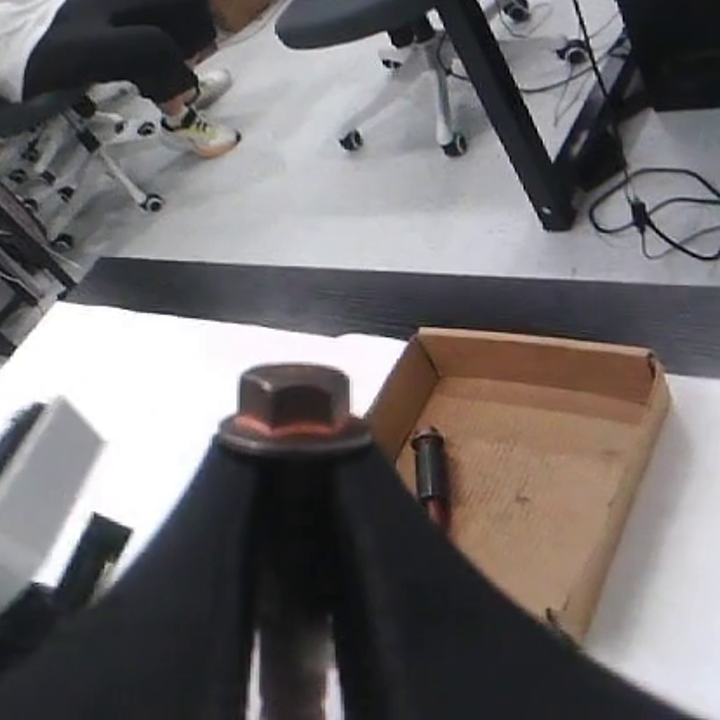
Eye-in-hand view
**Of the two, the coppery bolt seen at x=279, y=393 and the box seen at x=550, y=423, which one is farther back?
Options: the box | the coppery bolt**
the box

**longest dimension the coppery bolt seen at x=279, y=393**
1.4 cm

